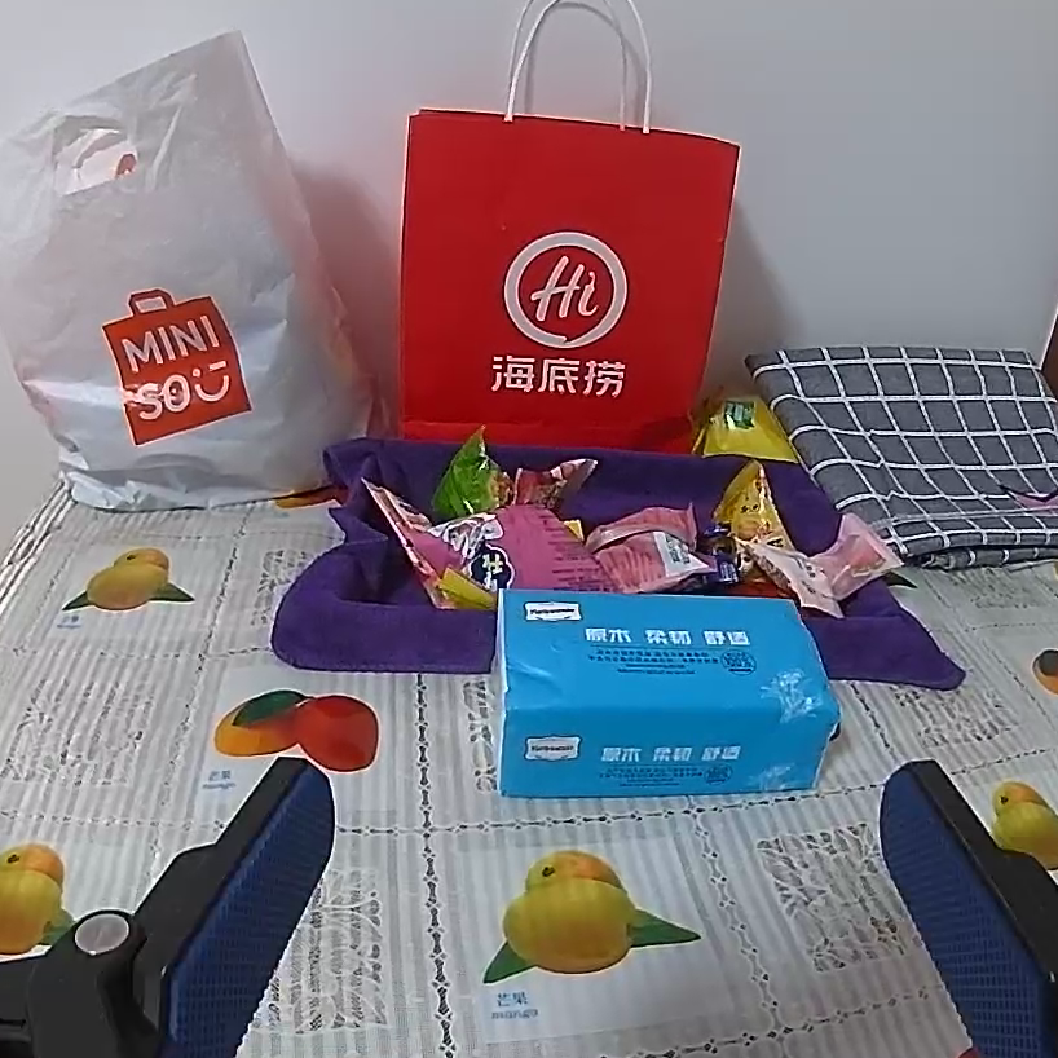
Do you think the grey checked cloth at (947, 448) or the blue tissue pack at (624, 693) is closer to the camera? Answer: The blue tissue pack
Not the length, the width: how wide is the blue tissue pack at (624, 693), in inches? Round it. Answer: 4 inches
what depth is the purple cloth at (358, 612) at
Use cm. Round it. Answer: 40 centimeters
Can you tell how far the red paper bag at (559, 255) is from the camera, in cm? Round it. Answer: 51 centimeters
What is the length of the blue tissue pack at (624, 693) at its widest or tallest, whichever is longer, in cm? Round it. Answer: 15 centimeters
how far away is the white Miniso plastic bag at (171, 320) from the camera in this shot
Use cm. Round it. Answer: 44 centimeters
